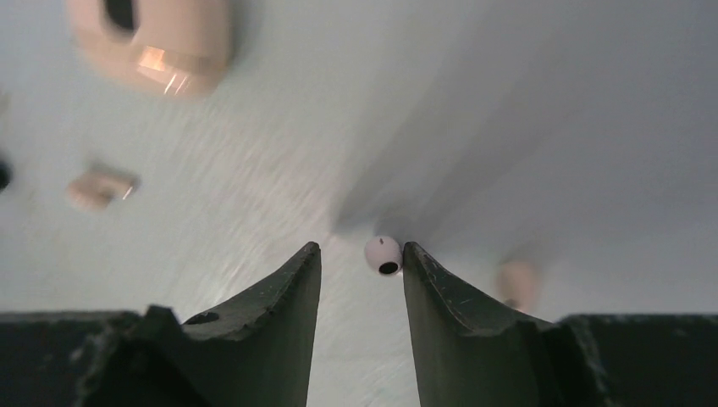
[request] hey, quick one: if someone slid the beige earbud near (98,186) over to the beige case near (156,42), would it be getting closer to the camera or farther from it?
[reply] Closer
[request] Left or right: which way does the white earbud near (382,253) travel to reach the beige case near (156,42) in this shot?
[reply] Left
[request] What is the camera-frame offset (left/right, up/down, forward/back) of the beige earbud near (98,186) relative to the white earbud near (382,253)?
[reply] 134 mm to the left; 28 mm up; 28 mm forward
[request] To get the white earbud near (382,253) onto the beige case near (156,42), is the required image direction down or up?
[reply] Up
